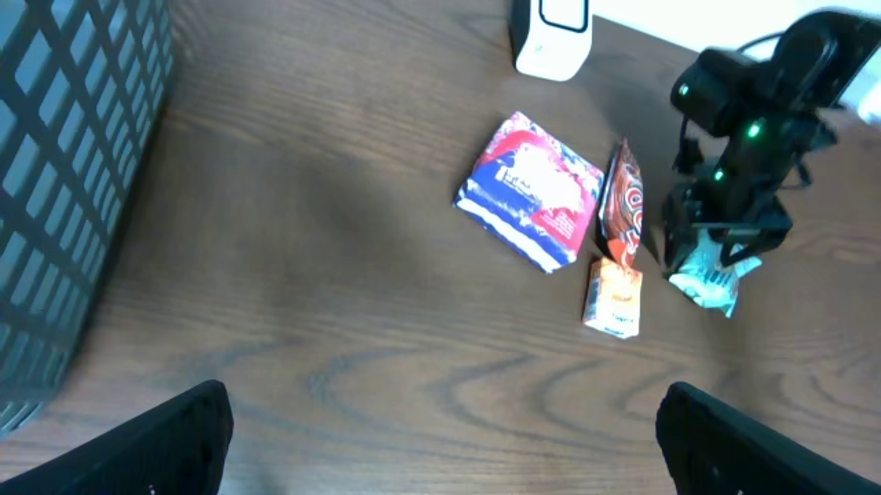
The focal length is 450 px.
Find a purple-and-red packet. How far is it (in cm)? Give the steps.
Position in the image: (530, 187)
Endpoints: (481, 154), (585, 230)
Apparent span = √((585 - 481)² + (230 - 154)²) = 129 px
Physical span ≈ 13.7 cm
Depth = focal length × physical span / apparent span = 450 × 13.7 / 129 = 47.8 cm
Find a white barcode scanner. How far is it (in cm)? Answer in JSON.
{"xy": [552, 22], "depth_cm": 52.4}
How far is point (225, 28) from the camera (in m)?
0.450
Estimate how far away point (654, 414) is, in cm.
47.9
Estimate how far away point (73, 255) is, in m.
0.274
